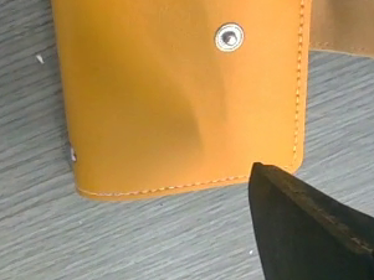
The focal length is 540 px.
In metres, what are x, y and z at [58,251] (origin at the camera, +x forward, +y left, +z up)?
(0.205, 0.050, -0.043)

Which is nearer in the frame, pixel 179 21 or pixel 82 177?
pixel 179 21

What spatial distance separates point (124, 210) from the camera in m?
0.20

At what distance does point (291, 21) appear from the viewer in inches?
6.50

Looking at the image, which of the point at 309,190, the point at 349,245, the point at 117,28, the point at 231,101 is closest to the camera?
the point at 349,245

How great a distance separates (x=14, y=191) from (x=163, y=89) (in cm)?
6.8

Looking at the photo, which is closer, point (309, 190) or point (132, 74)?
point (309, 190)

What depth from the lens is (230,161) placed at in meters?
0.18

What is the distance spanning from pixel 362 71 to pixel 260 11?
6.6 cm

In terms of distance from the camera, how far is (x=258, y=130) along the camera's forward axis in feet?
0.59

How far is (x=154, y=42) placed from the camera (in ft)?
0.51

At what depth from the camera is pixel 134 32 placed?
153 mm

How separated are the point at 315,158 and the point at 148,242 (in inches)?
2.92

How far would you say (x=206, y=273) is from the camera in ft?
0.77

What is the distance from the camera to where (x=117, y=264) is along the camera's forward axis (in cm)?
21.7

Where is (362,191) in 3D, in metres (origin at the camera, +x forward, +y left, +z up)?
(0.238, -0.073, -0.021)

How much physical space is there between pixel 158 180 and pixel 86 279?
0.07 m
